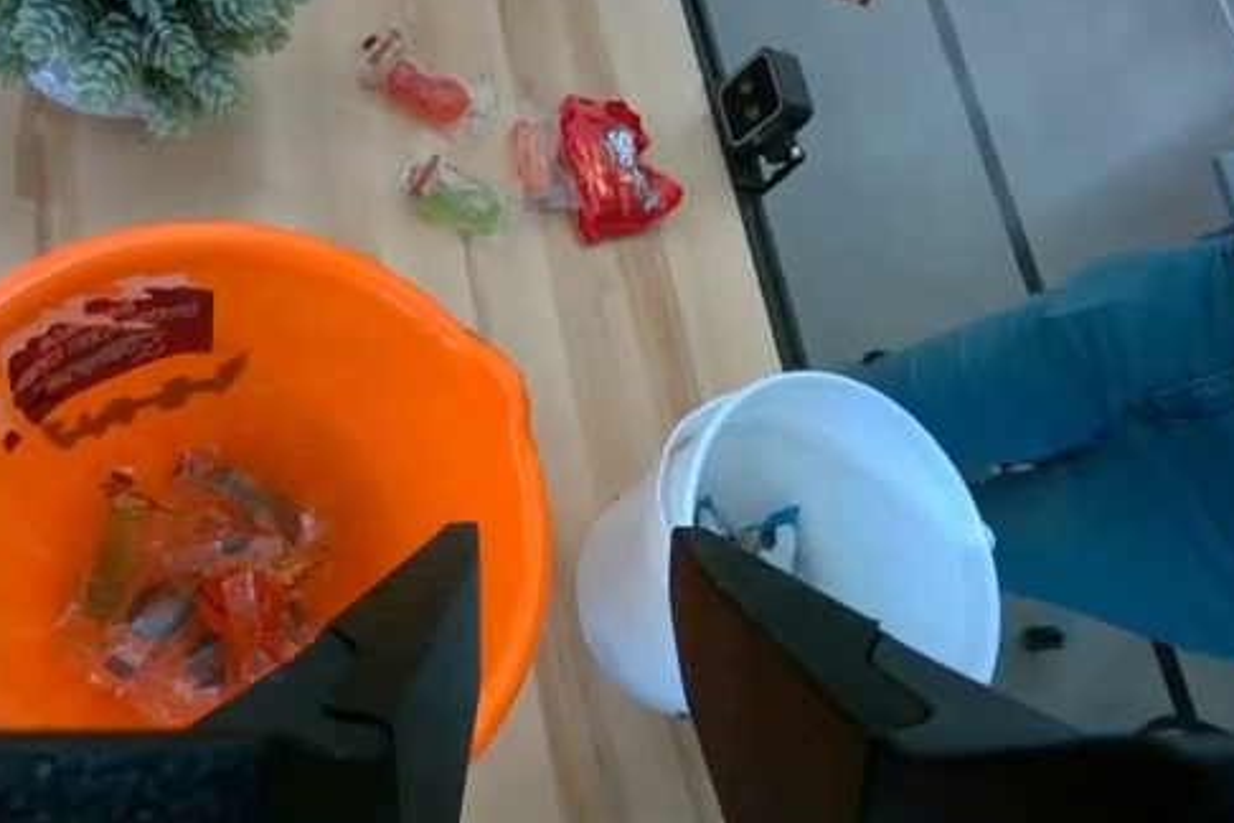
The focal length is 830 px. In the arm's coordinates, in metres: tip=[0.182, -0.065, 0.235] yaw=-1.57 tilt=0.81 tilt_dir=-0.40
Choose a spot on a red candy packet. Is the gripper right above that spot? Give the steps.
Red candy packet: pixel (630, 194)
Going straight down, the gripper lands at: (298, 682)
Offset right in the picture ≈ 0.152 m
Offset up in the picture ≈ 0.257 m
Picture right, in the arm's axes = (cos(yaw), sin(yaw)) = (cos(-1.57), sin(-1.57)) = (0.001, -1.000)
Picture up, in the arm's axes = (-sin(yaw), cos(yaw)) = (1.000, 0.001)
Move = offset right × picture right + offset up × picture up = 0.152 × (0.001, -1.000) + 0.257 × (1.000, 0.001) = (0.257, -0.152) m
New position = tip + move = (0.182, -0.065) + (0.257, -0.152) = (0.439, -0.217) m
Length of the move = √(0.257² + (-0.152)²) = 0.299 m
Lined up (within 0.02 m)? 0.299 ≥ 0.02, so no
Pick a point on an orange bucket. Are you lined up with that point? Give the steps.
Orange bucket: pixel (179, 336)
Going straight down, the gripper lands at: (298, 682)
Offset right in the picture ≈ -0.059 m
Offset up in the picture ≈ 0.095 m
Picture right, in the arm's axes = (cos(yaw), sin(yaw)) = (cos(-1.57), sin(-1.57)) = (0.001, -1.000)
Picture up, in the arm's axes = (-sin(yaw), cos(yaw)) = (1.000, 0.001)
Move = offset right × picture right + offset up × picture up = -0.059 × (0.001, -1.000) + 0.095 × (1.000, 0.001) = (0.095, 0.059) m
New position = tip + move = (0.182, -0.065) + (0.095, 0.059) = (0.277, -0.006) m
Length of the move = √(0.095² + 0.059²) = 0.112 m
Lined up (within 0.02 m)? 0.112 ≥ 0.02, so no
